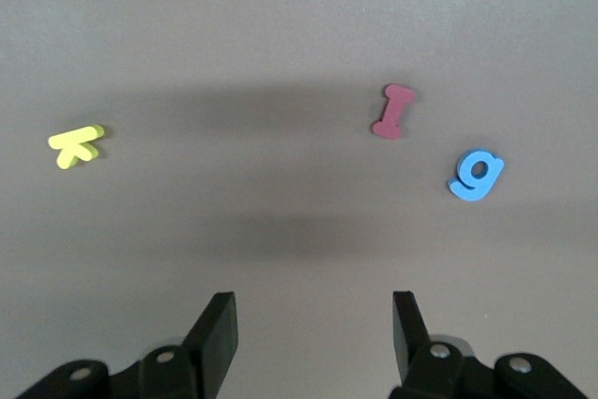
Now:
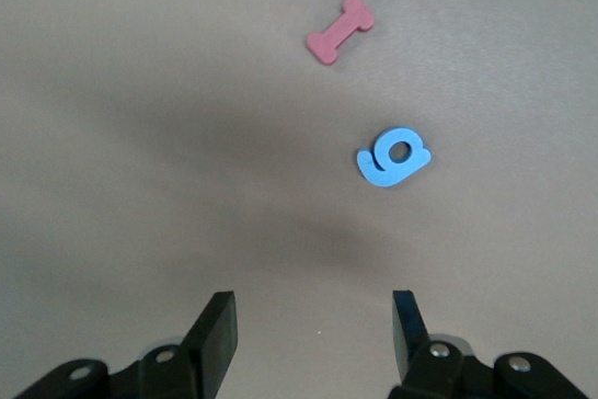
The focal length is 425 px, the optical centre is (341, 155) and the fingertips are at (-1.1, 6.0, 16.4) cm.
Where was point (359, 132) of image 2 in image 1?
[441, 169]
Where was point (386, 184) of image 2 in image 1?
[479, 198]
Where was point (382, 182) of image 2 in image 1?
[475, 197]
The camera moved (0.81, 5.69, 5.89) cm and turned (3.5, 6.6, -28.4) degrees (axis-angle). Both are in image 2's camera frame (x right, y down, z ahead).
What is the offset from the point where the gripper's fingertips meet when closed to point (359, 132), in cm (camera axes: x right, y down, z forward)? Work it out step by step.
Same point in image 1: (441, 169)
Lens distortion: small
Corrected for the turn = (441, 169) rotated by (-3.5, -6.6, 28.4) degrees = (368, 227)
Disparity in y = 227 - 132 = 95 px
Pixels from centre = 227 - 155 = 72 px
Depth = (focal length · move down - pixels from centre · move ahead) / disparity = (425 · 5.69 - 72 · 5.89) / 95 = (2418.25 - 424.08) / 95 = 1994.17 / 95 = 21.0 cm
Right of the camera = (x - centre x) · depth / focal length = (359 - 341) · 21.0 / 425 = 0.9 cm
Down from the camera = (y - centre y) · depth / focal length = (132 - 155) · 21.0 / 425 = -1.1 cm
From the fingertips = (right, down, depth) - fingertips = (0.9, -1.1, 21.0) - (-1.1, 6.0, 16.4) = (2.0, -7.1, 4.6) cm
Would the fingertips close on that exact spot? no
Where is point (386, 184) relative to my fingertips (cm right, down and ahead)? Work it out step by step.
Same point in image 1: (479, 198)
Lens distortion: small
Corrected for the turn = (479, 198) rotated by (-3.5, -6.6, 28.4) degrees = (387, 270)
Disparity in y = 270 - 184 = 86 px
Pixels from centre = 270 - 155 = 115 px
Depth = (focal length · move down - pixels from centre · move ahead) / disparity = (425 · 5.69 - 115 · 5.89) / 86 = (2418.25 - 677.35) / 86 = 1740.9 / 86 = 20.2 cm
Right of the camera = (x - centre x) · depth / focal length = (386 - 341) · 20.2 / 425 = 2.1 cm
Down from the camera = (y - centre y) · depth / focal length = (184 - 155) · 20.2 / 425 = 1.4 cm
From the fingertips = (right, down, depth) - fingertips = (2.1, 1.4, 20.2) - (-1.1, 6.0, 16.4) = (3.2, -4.6, 3.8) cm
Would the fingertips close on that exact spot? no
